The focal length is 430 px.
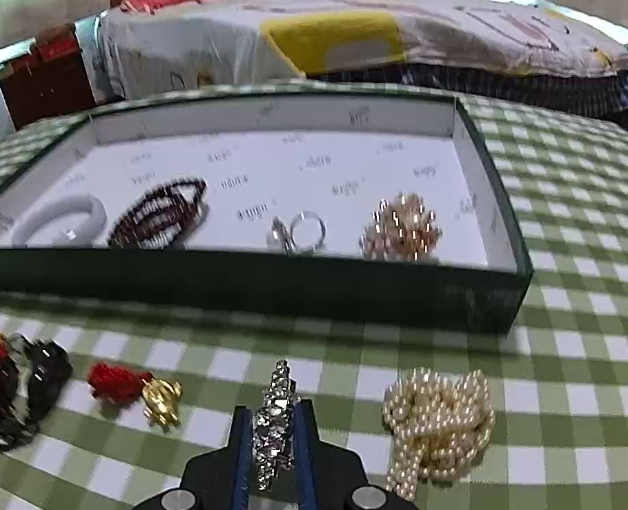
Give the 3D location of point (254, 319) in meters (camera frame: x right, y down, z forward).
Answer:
(-0.025, 0.028, 0.180)

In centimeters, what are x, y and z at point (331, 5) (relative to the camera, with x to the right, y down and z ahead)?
(4.2, -44.8, 66.3)

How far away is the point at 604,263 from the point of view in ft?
0.666

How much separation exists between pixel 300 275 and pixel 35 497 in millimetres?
134

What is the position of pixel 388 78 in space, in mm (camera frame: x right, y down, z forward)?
(117, -271, 600)

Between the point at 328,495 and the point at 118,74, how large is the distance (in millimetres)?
1906

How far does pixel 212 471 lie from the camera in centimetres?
8.0

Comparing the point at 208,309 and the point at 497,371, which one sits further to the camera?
the point at 208,309

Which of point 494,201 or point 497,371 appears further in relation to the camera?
point 494,201

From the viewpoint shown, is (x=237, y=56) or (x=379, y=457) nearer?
(x=379, y=457)

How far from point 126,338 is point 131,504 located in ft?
0.260

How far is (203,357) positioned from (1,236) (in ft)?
0.703

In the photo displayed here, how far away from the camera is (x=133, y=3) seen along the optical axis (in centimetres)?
177.6

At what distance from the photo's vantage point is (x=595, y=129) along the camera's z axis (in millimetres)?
430

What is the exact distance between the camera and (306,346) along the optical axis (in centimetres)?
16.7

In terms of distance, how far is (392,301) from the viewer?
0.534ft

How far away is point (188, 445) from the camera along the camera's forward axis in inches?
5.22

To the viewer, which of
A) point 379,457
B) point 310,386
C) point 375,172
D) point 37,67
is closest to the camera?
point 379,457

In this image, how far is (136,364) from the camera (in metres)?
0.162

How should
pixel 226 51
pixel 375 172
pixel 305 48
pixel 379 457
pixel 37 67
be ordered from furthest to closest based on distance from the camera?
pixel 37 67 > pixel 226 51 > pixel 305 48 > pixel 375 172 > pixel 379 457

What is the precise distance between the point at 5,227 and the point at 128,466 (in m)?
0.235

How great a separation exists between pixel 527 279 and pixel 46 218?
0.963ft

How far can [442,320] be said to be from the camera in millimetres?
166
